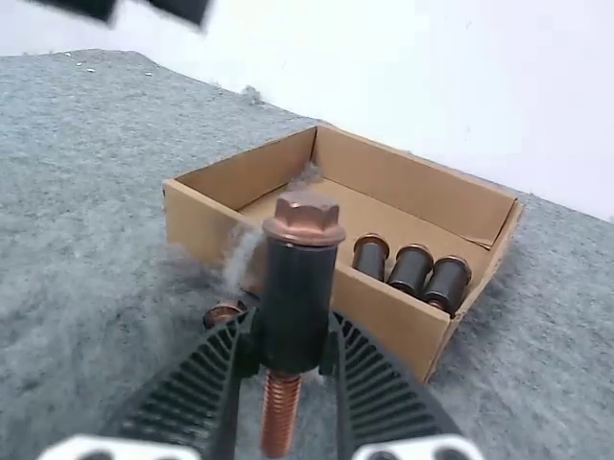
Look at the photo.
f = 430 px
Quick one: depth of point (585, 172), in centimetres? 36.9
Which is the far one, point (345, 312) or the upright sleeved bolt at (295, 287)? point (345, 312)
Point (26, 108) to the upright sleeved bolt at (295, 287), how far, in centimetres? 40.5
